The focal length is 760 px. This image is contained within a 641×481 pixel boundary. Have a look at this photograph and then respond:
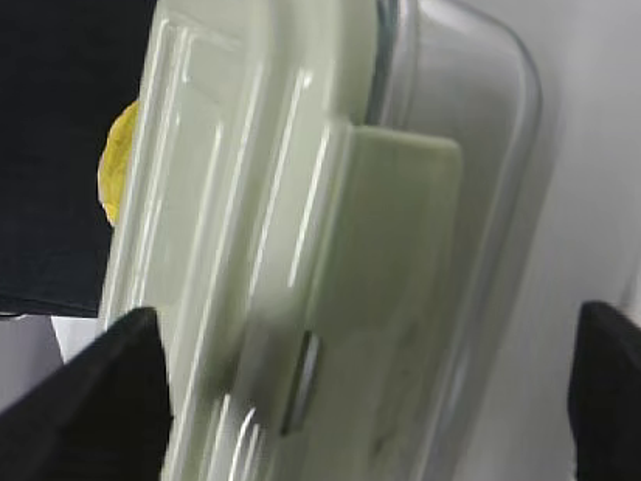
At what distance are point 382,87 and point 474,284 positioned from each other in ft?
0.18

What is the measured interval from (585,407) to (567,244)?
3.7 cm

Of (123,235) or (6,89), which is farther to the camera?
(6,89)

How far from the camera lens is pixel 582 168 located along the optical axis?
136mm

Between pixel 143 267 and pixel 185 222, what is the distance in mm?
30

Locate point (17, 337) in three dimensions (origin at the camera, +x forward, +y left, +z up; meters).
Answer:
(0.883, 0.334, -0.106)

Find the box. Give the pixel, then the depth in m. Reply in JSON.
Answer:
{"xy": [292, 242], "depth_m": 0.119}

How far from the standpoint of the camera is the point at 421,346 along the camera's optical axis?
13.8 centimetres

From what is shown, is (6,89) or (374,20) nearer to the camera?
(374,20)

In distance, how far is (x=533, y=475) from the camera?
0.14 m

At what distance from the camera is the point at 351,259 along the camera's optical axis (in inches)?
4.77

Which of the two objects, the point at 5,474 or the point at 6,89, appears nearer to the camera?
the point at 5,474

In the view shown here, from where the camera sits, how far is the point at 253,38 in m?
0.13

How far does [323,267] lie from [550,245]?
4.8cm

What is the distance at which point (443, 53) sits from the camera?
0.421 ft

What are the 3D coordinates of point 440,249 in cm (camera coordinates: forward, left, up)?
(13.0, -2.1, -0.1)

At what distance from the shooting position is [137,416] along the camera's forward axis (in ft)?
0.36

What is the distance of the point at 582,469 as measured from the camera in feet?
0.37
